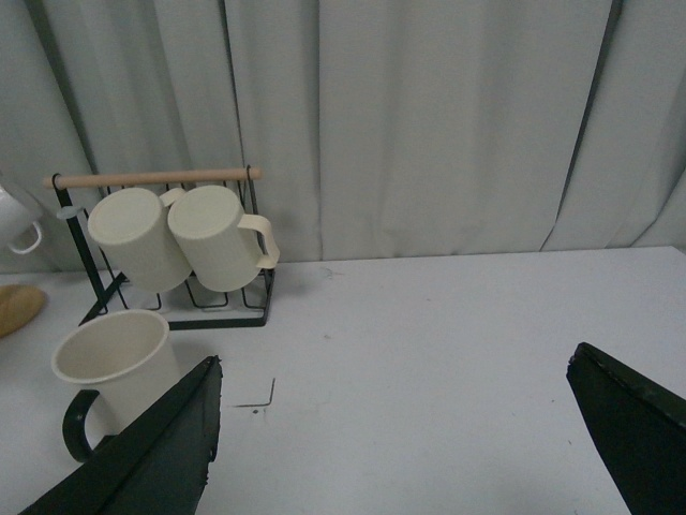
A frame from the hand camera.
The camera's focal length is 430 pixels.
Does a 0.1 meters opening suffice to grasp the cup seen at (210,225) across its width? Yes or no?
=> yes
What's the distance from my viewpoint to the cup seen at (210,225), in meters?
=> 0.428
